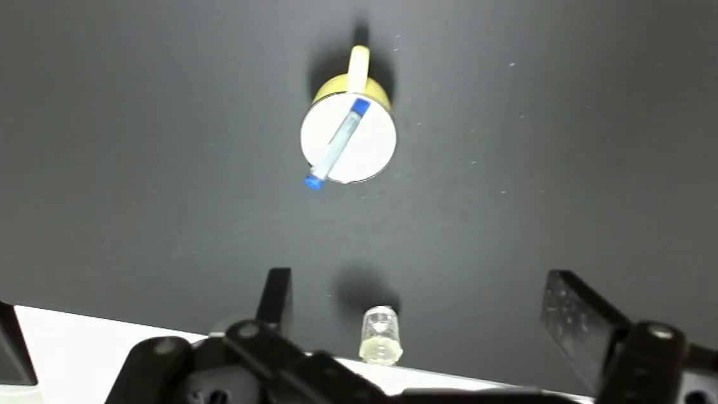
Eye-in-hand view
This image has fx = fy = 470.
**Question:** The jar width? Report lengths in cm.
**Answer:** 5.2 cm

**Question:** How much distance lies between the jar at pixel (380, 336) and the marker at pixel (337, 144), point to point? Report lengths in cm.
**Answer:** 29.7 cm

